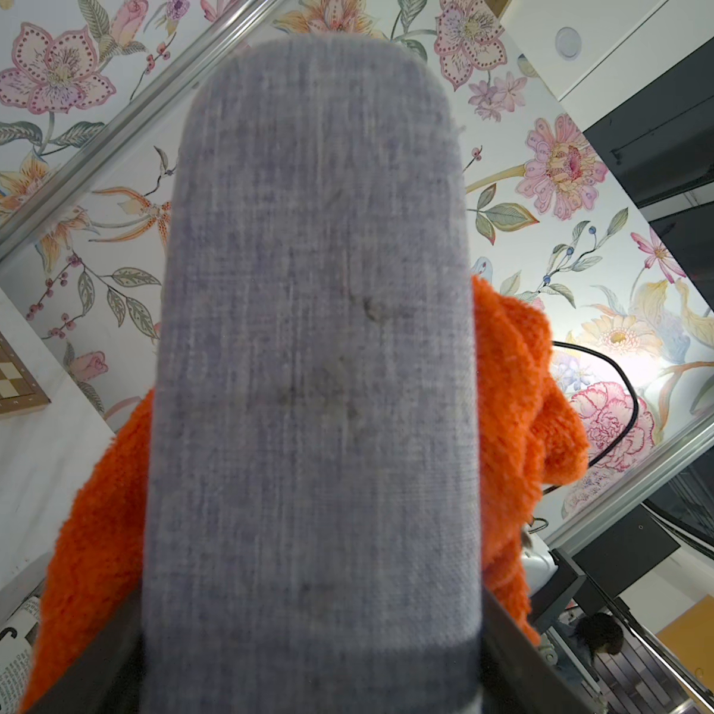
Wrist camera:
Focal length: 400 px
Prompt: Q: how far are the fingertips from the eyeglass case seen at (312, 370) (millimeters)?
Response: About 54 mm

